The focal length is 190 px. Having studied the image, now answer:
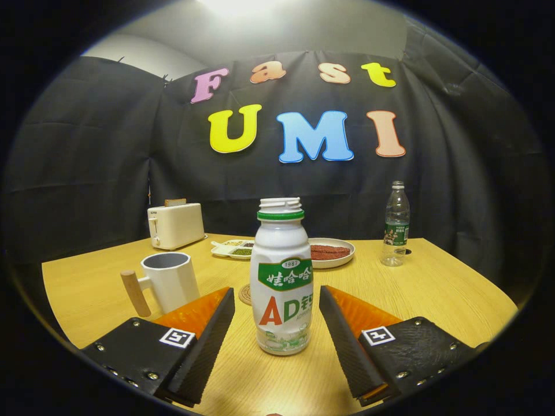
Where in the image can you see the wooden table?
[441, 288]

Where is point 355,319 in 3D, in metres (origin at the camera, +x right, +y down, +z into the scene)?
(0.047, 0.075, 0.087)

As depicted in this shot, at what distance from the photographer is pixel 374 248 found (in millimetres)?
519

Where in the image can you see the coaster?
(245, 294)

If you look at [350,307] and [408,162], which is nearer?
[350,307]

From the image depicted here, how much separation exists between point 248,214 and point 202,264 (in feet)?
1.624

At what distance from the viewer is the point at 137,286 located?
16.7cm

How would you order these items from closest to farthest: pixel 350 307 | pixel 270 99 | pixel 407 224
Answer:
pixel 350 307 → pixel 407 224 → pixel 270 99

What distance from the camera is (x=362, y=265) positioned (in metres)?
0.403

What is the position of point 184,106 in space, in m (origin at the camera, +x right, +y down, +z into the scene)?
(-0.646, -0.817, 1.021)

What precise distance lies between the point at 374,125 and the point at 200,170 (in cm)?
95.5

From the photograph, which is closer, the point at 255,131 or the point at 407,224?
the point at 407,224

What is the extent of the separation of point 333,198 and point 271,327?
746 millimetres

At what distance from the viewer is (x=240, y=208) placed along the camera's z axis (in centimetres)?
93.2

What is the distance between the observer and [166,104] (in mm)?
1061

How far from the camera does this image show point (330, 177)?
81.6 centimetres

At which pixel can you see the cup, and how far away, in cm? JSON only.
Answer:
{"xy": [168, 281], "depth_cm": 20.1}

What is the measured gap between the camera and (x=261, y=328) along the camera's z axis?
0.146 meters

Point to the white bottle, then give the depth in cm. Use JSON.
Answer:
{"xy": [281, 282], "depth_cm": 13.7}

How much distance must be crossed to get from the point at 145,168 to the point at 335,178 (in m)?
1.191

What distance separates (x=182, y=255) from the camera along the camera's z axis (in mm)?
262
